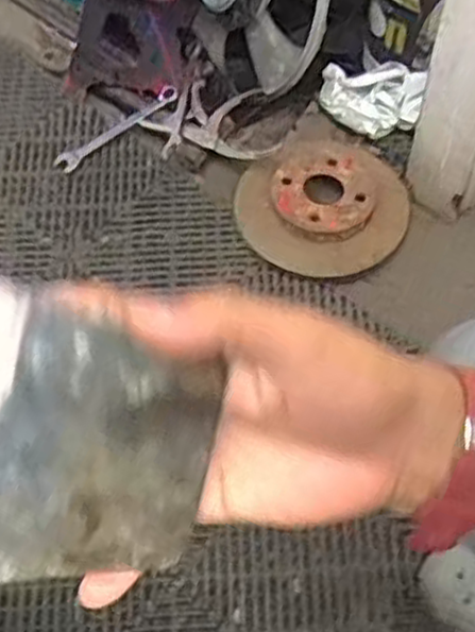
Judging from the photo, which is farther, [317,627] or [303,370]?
[317,627]

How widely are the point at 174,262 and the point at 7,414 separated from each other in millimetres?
790

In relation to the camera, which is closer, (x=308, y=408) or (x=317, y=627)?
(x=308, y=408)

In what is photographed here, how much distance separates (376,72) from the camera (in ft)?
3.64

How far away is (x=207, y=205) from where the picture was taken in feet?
3.68

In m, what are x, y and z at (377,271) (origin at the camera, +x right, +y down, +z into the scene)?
(0.184, -0.058, 1.056)

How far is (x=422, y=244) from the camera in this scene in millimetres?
1086

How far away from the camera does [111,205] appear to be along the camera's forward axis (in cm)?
112.3

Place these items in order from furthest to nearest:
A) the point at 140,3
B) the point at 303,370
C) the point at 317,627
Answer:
the point at 140,3 > the point at 317,627 > the point at 303,370

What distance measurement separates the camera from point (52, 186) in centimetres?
114.0

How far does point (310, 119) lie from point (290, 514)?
2.905 ft

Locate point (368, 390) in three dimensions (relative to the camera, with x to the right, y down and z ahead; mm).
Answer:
(47, 27, 289)

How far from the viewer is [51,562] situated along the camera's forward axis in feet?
1.10

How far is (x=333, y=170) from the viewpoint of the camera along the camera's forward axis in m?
1.09

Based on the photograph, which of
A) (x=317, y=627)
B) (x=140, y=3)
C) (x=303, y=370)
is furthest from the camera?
(x=140, y=3)

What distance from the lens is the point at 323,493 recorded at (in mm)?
325

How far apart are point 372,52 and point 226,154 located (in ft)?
0.84

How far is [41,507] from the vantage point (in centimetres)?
31.9

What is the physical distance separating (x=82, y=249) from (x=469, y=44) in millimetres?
552

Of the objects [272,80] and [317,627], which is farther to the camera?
[272,80]

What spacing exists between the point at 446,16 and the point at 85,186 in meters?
0.53

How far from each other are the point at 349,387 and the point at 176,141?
0.89m

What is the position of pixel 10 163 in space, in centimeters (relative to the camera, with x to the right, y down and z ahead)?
(-32.5, -21.8, 116.5)
